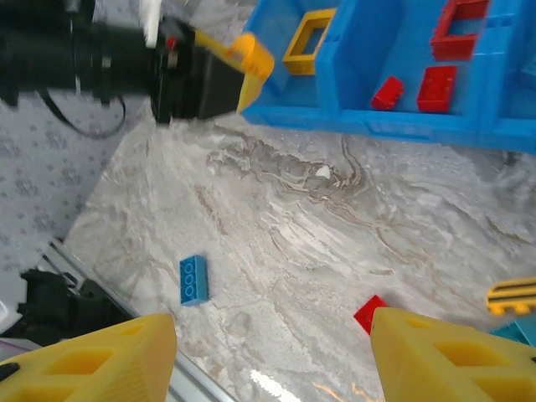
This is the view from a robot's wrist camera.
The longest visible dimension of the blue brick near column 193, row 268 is 7 cm.
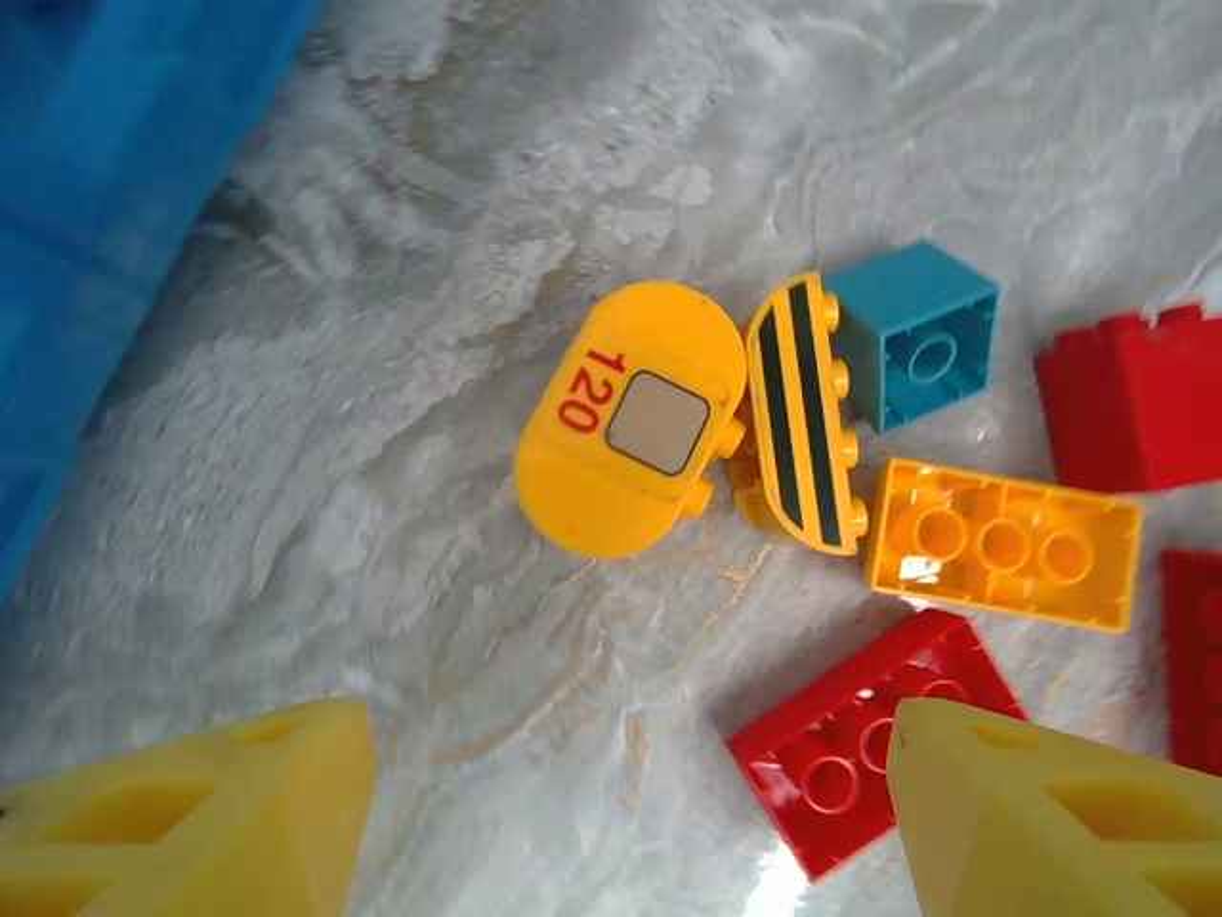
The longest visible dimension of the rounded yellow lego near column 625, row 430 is 6 cm.
